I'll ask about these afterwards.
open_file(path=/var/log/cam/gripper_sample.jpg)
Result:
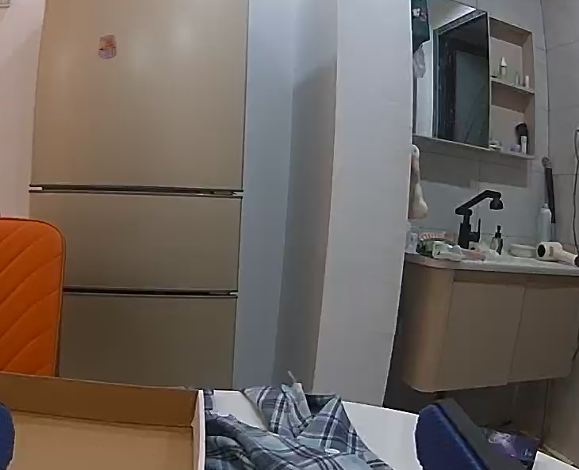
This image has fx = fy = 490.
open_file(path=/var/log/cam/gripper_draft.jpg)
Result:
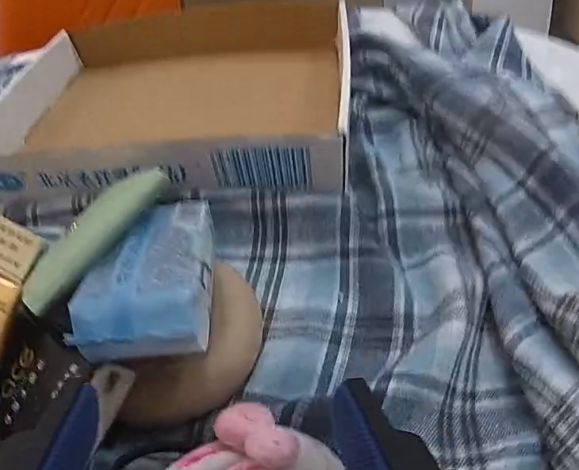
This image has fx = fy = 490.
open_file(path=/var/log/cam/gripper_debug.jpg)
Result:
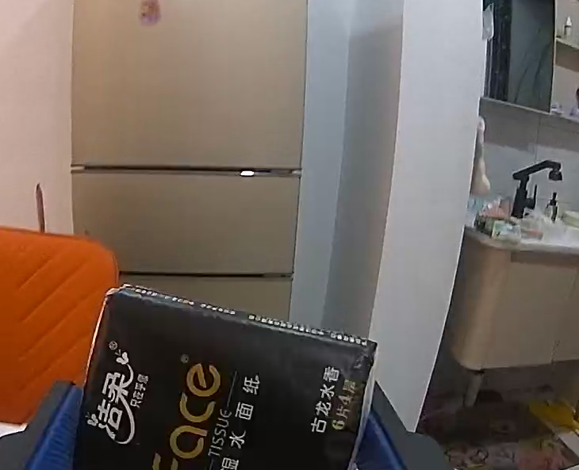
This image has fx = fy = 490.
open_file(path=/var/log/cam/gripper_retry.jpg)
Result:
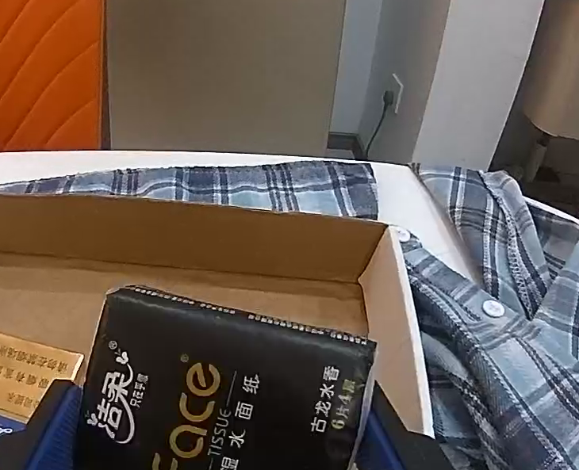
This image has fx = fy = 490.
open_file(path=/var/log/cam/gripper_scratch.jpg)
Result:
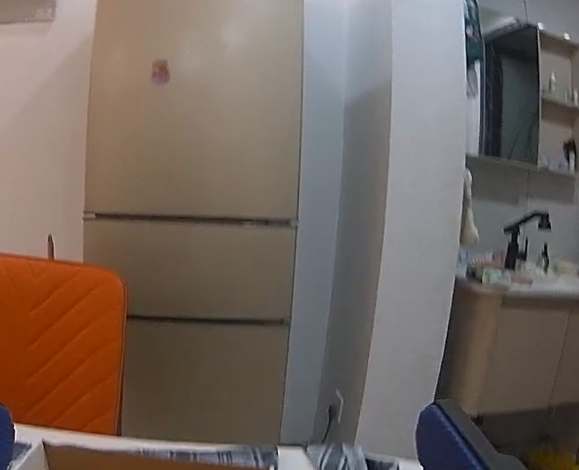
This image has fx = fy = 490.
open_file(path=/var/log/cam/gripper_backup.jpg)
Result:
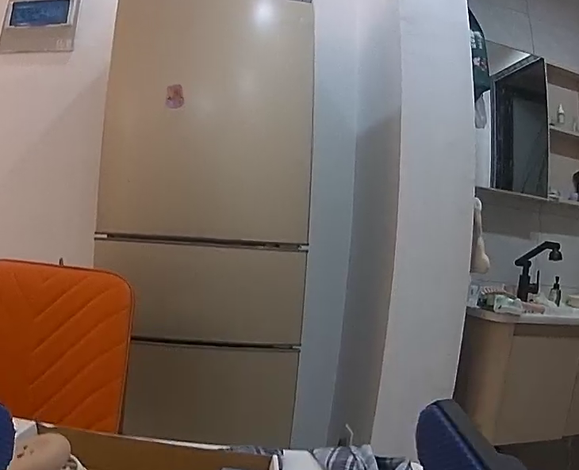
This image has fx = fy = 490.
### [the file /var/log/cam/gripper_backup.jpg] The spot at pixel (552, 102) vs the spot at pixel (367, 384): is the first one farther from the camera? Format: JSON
{"answer": true}

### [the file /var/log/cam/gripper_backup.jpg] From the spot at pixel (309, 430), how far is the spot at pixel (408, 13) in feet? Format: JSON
{"answer_ft": 5}

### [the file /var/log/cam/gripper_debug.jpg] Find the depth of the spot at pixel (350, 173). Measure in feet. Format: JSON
{"answer_ft": 5}

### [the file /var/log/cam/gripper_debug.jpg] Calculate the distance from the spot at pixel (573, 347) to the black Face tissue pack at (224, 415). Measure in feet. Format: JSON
{"answer_ft": 6}

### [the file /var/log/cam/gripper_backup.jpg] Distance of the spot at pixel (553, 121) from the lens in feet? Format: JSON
{"answer_ft": 6}

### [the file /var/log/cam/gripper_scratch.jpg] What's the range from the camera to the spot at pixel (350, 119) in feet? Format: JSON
{"answer_ft": 5}

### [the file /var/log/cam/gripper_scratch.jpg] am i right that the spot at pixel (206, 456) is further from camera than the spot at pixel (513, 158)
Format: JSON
{"answer": false}

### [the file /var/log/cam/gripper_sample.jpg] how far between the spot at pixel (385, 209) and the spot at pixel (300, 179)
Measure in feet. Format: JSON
{"answer_ft": 1}

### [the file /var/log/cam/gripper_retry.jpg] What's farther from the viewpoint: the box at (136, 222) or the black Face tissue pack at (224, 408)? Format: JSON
{"answer": "box"}

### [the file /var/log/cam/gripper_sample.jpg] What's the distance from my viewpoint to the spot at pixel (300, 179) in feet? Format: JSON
{"answer_ft": 5}

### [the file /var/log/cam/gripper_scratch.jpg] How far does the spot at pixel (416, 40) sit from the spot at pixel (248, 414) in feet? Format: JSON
{"answer_ft": 4}

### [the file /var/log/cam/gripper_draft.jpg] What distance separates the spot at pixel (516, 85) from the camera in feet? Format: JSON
{"answer_ft": 1}

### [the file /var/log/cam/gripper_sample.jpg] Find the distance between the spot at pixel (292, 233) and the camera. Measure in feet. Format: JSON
{"answer_ft": 5}

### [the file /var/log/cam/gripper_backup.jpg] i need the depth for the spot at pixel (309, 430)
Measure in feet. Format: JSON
{"answer_ft": 6}

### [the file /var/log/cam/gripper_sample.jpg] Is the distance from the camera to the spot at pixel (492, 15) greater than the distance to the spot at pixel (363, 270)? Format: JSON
{"answer": true}

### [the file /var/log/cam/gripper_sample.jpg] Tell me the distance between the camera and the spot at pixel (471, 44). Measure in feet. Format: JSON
{"answer_ft": 6}

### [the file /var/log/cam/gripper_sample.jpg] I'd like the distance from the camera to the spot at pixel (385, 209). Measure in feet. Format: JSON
{"answer_ft": 4}

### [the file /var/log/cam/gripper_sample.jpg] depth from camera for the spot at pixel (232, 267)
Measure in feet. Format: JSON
{"answer_ft": 4}

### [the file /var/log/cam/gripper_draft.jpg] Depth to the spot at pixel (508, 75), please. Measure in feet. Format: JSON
{"answer_ft": 1}

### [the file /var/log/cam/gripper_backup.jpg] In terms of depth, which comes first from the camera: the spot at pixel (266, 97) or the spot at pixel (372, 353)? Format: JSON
{"answer": "spot at pixel (266, 97)"}

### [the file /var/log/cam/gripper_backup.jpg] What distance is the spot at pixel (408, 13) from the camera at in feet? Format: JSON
{"answer_ft": 4}

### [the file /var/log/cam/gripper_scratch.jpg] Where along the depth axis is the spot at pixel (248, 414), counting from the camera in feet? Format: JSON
{"answer_ft": 4}

